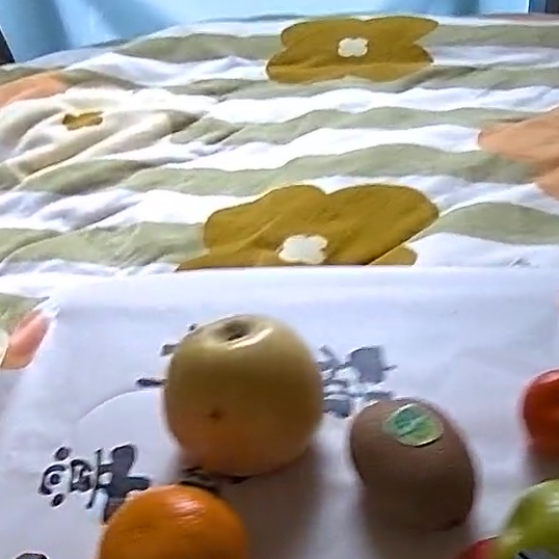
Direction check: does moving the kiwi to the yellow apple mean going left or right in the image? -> left
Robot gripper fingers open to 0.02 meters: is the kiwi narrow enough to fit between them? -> no
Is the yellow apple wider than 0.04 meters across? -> yes
